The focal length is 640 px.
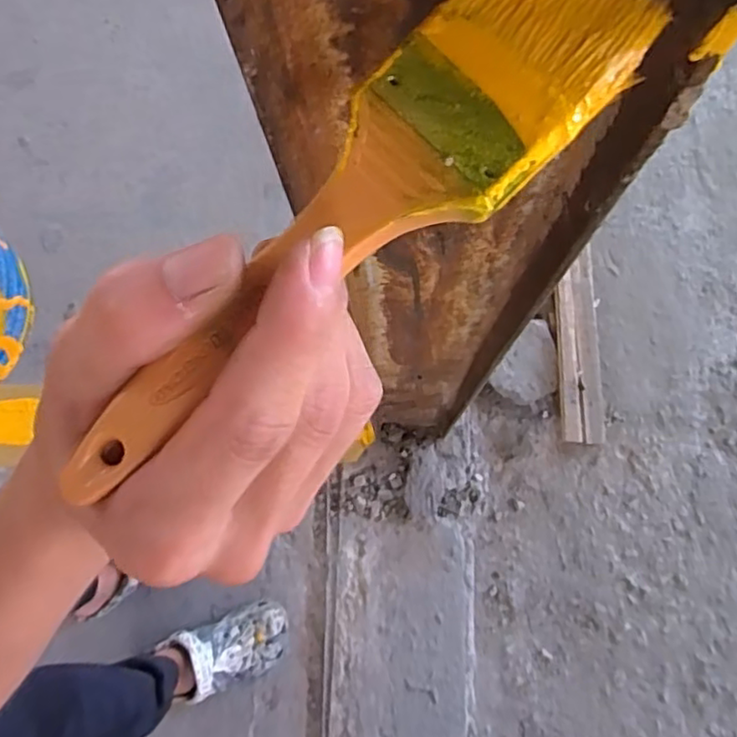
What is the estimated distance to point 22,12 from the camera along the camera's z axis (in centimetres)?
139.4

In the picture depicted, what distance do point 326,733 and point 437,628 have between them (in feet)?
0.791

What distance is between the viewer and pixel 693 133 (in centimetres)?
129.4

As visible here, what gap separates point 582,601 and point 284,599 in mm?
525

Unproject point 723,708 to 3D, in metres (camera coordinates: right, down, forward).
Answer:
(0.604, 0.576, 1.081)

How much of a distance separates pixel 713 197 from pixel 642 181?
147 mm

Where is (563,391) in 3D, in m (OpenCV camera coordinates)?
(0.353, 0.042, 1.139)

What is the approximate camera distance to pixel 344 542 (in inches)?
44.42

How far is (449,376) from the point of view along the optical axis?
2.328 feet

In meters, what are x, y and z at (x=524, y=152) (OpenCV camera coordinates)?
(0.036, -0.050, 0.145)

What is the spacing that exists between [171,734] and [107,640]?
18.8cm

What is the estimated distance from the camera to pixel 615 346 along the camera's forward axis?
1.209m

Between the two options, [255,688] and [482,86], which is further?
[255,688]

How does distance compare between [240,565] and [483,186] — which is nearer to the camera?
[483,186]

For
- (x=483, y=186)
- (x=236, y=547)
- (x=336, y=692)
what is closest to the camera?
(x=483, y=186)

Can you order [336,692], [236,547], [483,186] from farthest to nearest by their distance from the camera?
[336,692] → [236,547] → [483,186]

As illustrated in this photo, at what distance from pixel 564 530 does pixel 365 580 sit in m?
0.366

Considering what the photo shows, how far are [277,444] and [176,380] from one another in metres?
0.029

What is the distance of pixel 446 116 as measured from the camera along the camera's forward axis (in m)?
0.148

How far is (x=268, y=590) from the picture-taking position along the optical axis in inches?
45.00

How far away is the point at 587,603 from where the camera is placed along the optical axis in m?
1.130

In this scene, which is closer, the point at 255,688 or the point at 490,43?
the point at 490,43

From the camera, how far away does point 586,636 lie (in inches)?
44.21
